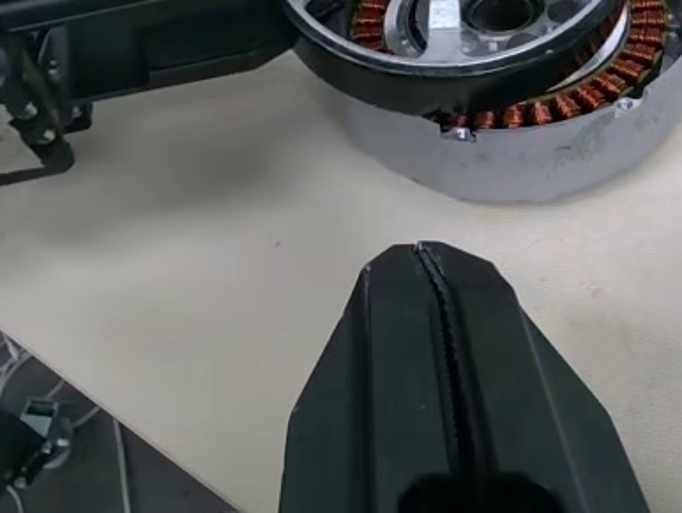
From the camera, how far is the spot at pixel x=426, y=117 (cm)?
The camera is 14.8 centimeters from the spot at pixel x=426, y=117.

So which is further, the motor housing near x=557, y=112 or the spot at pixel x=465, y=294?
The motor housing near x=557, y=112 is deeper.

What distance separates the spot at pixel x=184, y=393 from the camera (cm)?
Somewhere near 16.3 centimeters.

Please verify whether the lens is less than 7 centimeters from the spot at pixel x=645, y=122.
no

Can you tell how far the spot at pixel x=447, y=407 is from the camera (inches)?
That's 2.6 inches.

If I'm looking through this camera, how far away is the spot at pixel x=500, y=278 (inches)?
Approximately 3.2 inches.

